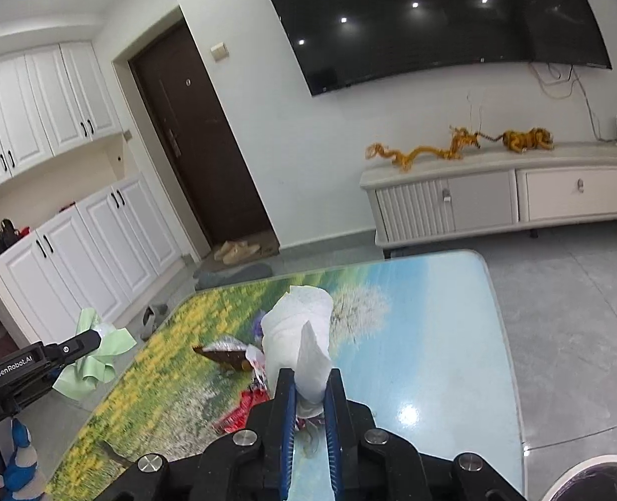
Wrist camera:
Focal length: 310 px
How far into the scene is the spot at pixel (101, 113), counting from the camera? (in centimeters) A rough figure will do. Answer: About 189 centimeters.
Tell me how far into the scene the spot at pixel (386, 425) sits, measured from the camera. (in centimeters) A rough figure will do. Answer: About 23 centimeters.
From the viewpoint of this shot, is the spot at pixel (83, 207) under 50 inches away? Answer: No.
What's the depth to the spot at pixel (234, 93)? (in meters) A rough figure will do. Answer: About 1.43 meters.
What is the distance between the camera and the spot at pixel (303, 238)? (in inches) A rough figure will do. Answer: About 69 inches.
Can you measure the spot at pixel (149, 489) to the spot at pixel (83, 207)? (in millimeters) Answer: About 2274 millimeters.
